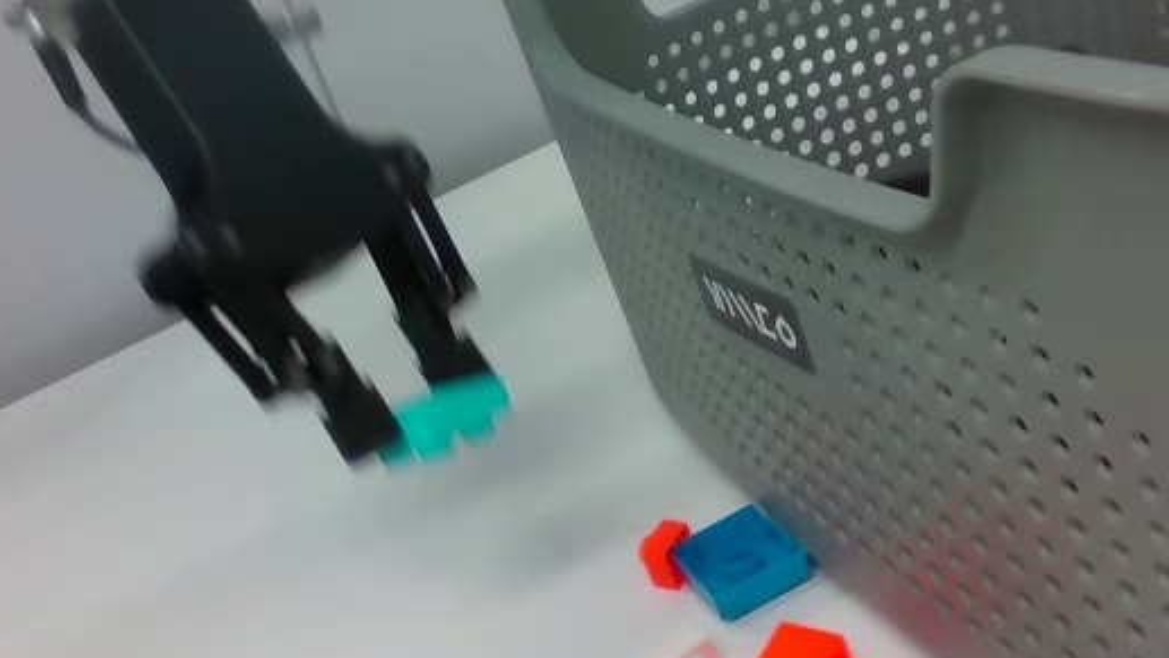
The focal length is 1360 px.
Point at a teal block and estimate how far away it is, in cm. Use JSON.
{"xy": [451, 419], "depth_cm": 40.9}
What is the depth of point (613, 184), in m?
0.423
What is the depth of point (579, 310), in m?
0.635
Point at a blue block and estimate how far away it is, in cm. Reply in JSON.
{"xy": [745, 557], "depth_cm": 41.9}
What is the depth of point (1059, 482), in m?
0.269
